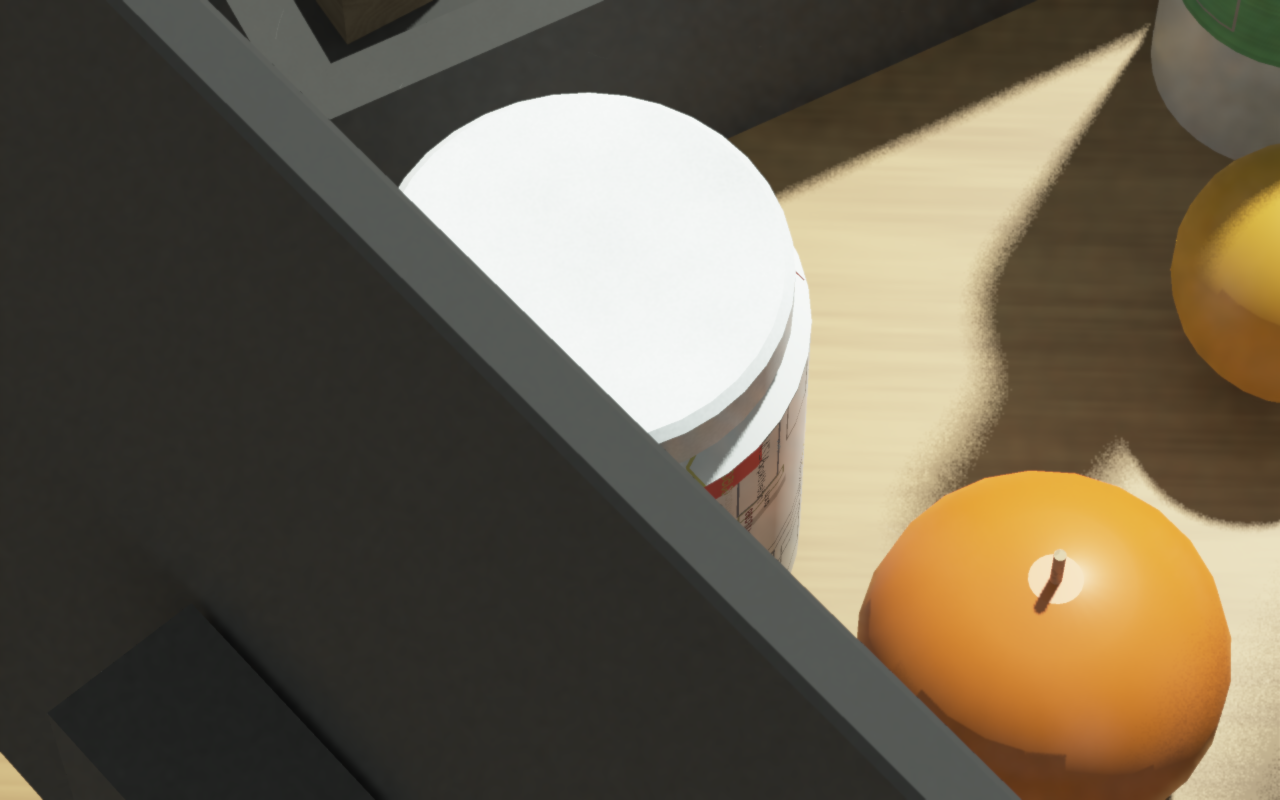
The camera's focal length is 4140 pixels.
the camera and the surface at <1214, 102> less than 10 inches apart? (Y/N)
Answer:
N
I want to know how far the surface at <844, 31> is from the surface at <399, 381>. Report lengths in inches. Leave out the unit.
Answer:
19.8
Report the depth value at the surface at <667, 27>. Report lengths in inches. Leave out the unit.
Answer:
35.0
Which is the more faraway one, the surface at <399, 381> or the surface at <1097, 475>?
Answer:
surface at <1097, 475>
